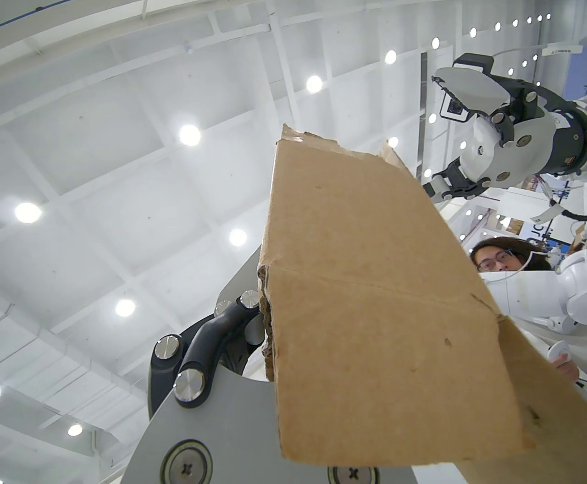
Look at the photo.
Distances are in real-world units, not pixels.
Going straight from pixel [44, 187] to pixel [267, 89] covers 375 centimeters.
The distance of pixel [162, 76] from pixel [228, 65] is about 101 centimeters.
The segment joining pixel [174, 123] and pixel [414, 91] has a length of 464 centimeters.
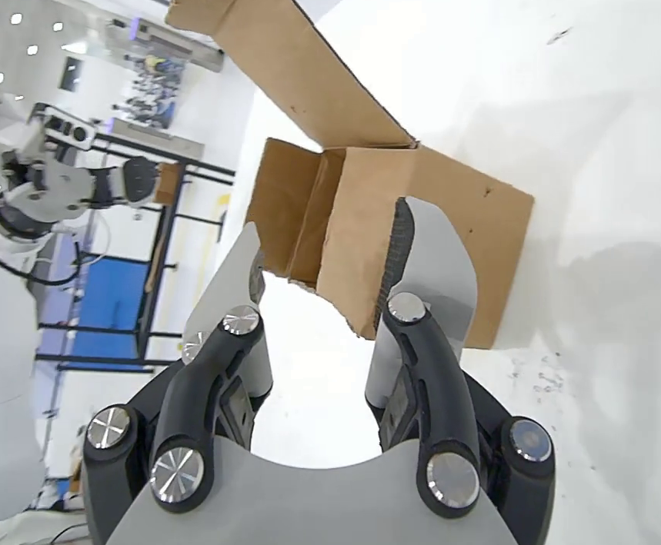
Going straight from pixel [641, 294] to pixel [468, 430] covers 12 centimeters.
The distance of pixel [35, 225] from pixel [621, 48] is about 50 centimeters.
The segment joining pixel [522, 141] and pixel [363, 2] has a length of 28 centimeters.
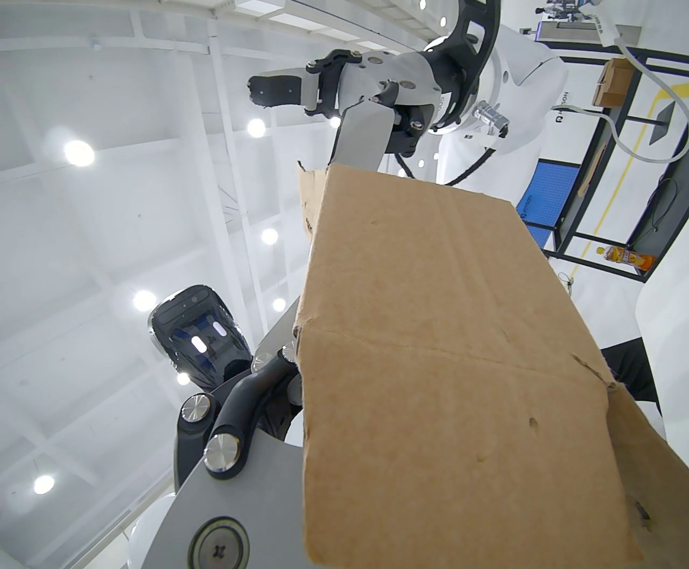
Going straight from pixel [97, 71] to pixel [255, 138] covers 190 centimeters.
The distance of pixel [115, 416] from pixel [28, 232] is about 276 centimeters.
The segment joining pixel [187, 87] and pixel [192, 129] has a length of 51 centimeters.
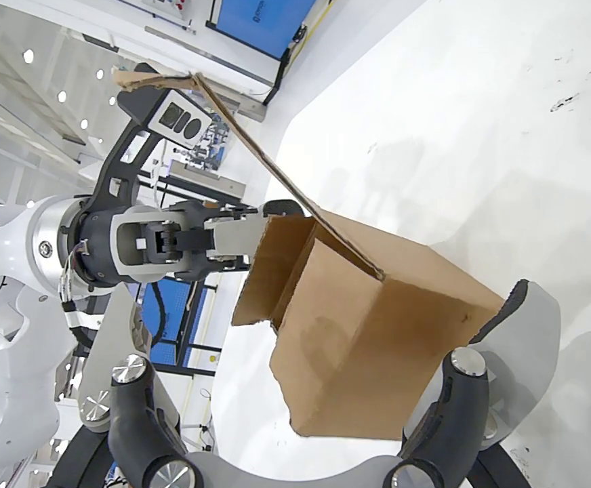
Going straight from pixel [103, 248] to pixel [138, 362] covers 16 centimeters.
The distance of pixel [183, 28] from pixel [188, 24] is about 8 centimeters.
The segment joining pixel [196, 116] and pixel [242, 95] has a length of 436 centimeters.
